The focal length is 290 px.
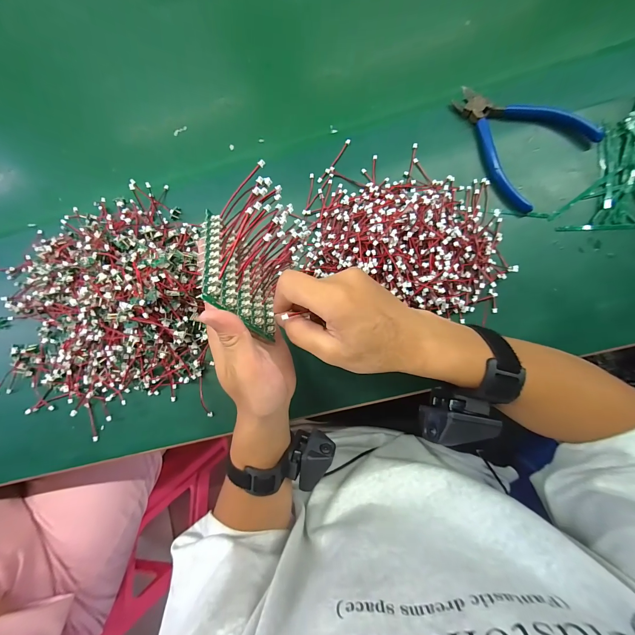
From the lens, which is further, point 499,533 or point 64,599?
point 64,599

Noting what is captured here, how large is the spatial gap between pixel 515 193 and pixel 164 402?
44.7 centimetres

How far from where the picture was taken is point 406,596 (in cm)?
21.2

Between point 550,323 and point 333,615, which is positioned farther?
point 550,323

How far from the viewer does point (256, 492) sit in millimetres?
271

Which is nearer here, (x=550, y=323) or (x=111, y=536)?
(x=550, y=323)

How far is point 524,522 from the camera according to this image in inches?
9.68

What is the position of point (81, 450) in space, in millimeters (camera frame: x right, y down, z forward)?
(-277, 156, 341)

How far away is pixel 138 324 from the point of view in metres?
0.306

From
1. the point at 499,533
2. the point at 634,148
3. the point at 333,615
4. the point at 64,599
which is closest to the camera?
the point at 333,615

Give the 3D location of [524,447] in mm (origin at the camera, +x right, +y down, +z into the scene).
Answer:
(315, 197, 444)

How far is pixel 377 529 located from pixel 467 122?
1.424 ft

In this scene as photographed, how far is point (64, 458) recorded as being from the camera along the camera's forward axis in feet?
1.113

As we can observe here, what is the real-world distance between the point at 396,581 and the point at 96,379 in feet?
1.181

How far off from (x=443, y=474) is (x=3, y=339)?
1.800 ft

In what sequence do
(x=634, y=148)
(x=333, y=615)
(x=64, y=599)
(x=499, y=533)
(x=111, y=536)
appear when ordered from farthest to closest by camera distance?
(x=111, y=536), (x=64, y=599), (x=634, y=148), (x=499, y=533), (x=333, y=615)

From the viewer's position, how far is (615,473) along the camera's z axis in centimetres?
22.4

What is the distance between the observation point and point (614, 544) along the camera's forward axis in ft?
0.682

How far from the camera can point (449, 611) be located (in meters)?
0.197

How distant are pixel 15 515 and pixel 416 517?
1.950 ft

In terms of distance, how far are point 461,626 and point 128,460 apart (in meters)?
0.584

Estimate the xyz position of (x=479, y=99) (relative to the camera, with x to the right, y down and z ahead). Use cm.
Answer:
(17.0, -23.0, 30.7)

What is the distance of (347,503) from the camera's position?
0.347 metres
